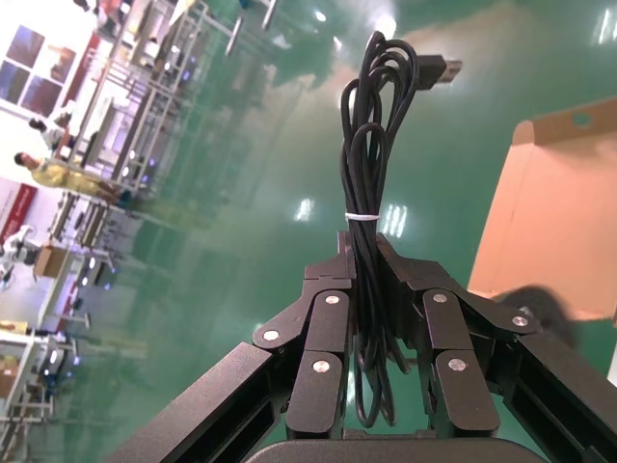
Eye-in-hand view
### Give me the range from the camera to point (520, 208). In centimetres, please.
55.1 centimetres

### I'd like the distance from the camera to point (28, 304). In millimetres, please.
4948 millimetres

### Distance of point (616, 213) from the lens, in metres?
0.435 metres

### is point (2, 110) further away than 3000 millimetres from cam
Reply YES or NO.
YES

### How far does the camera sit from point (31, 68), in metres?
4.716 metres

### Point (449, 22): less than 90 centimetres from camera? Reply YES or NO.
NO

